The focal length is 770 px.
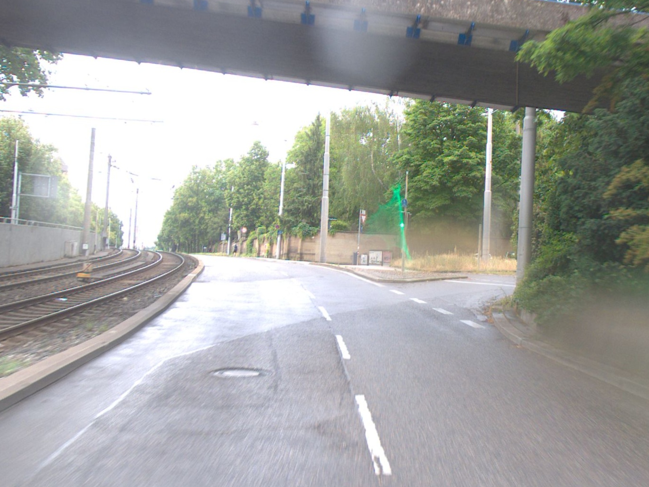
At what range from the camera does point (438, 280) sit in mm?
31315

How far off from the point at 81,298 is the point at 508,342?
12.9 meters

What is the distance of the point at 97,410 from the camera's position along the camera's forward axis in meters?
7.70

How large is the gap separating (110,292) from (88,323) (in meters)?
8.48

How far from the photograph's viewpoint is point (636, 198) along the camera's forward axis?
1149cm

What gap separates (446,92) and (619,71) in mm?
7773

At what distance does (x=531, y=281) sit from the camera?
19587 mm

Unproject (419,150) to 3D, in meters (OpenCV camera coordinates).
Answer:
(7.69, -7.14, 61.63)

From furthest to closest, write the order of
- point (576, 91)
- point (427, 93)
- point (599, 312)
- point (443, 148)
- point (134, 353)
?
point (443, 148) > point (427, 93) > point (576, 91) > point (599, 312) > point (134, 353)

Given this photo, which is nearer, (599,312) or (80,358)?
(80,358)

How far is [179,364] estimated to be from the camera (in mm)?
10628

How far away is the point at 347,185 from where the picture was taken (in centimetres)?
6690

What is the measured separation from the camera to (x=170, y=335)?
13.4 m

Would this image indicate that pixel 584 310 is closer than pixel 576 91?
Yes

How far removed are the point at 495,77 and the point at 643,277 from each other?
5604 mm

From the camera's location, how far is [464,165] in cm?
5945

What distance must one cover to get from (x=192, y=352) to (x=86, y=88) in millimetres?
15013

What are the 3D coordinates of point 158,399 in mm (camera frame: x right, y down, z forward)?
(-1746, 1569, 8198)

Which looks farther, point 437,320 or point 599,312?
point 437,320

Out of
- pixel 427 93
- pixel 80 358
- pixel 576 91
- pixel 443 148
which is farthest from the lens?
pixel 443 148

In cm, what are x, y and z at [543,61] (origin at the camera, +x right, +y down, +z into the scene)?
(303, -241, 1047)

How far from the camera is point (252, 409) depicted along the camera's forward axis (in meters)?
7.77

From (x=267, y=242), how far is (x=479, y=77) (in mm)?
64304
